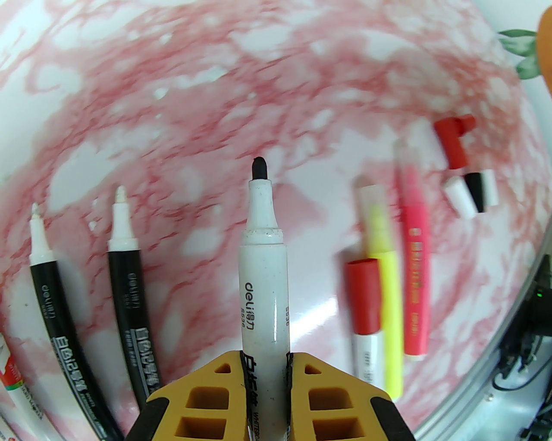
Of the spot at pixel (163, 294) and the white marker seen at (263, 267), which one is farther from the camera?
spot at pixel (163, 294)
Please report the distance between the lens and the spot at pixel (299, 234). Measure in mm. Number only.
141
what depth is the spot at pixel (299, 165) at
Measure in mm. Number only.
144
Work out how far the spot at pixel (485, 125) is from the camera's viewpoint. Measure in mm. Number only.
216
